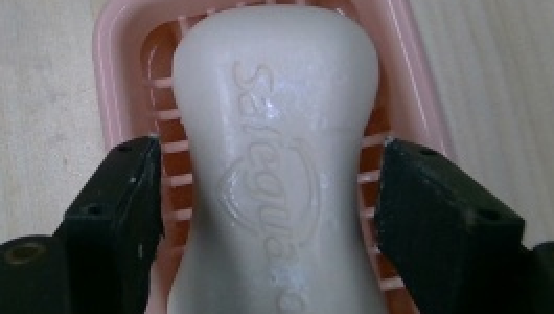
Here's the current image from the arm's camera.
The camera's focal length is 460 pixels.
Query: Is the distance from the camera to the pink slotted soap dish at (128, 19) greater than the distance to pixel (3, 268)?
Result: yep
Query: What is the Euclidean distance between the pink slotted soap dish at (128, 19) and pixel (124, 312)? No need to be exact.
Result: around 8 cm
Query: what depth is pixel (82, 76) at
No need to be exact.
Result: around 15 cm
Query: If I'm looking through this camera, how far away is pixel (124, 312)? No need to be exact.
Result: around 7 cm
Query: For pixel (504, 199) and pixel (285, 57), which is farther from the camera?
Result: pixel (504, 199)
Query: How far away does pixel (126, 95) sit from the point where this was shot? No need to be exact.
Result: around 12 cm
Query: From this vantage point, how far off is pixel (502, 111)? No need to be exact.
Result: around 15 cm
